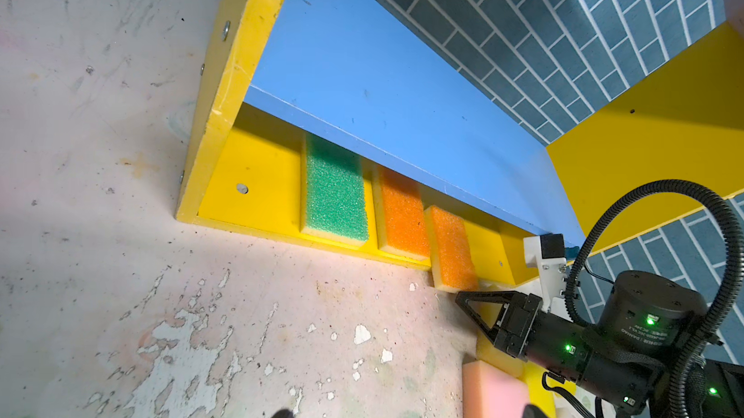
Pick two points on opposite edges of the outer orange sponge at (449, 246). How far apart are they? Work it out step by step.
Physical span ≈ 11.5 cm
Opposite edges: (444, 210), (457, 292)
Span in the image = √((457 - 444)² + (292 - 210)²) = 83 px
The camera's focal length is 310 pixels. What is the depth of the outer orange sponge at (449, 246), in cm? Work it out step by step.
Depth = focal length × physical span / span in the image = 310 × 11.5 / 83 = 43.0 cm
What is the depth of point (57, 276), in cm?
18.9
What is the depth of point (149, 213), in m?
0.235
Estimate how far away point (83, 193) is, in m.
0.214
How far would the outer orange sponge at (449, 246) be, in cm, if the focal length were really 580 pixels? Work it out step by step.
Depth = focal length × physical span / span in the image = 580 × 11.5 / 83 = 80.4 cm
